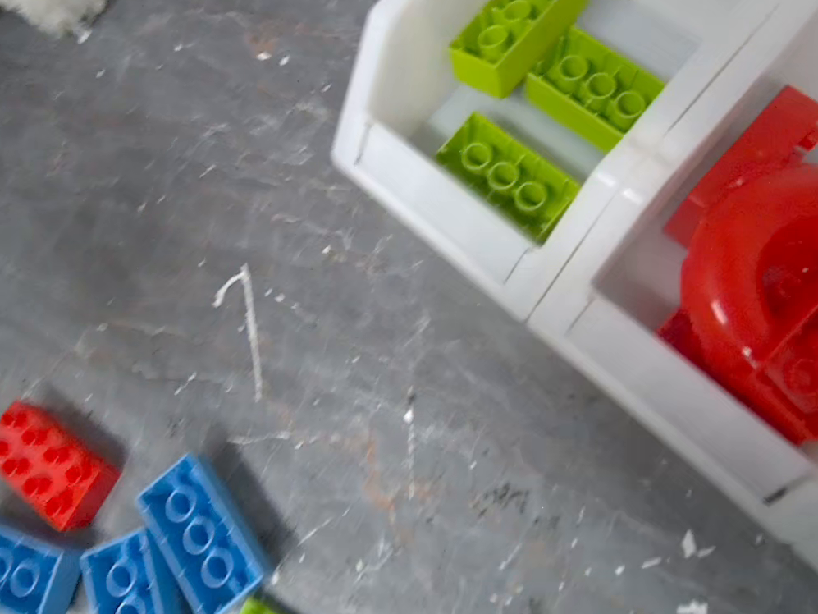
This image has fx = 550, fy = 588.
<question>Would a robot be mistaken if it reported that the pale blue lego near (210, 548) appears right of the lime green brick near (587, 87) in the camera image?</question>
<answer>yes</answer>
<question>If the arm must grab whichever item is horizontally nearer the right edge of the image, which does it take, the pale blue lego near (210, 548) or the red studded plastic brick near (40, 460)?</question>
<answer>the pale blue lego</answer>
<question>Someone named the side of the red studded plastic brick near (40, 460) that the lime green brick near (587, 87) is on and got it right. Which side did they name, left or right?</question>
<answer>right</answer>
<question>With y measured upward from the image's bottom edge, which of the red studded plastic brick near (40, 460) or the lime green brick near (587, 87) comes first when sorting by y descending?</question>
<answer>the lime green brick</answer>
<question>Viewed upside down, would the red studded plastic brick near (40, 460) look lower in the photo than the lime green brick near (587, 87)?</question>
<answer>no</answer>
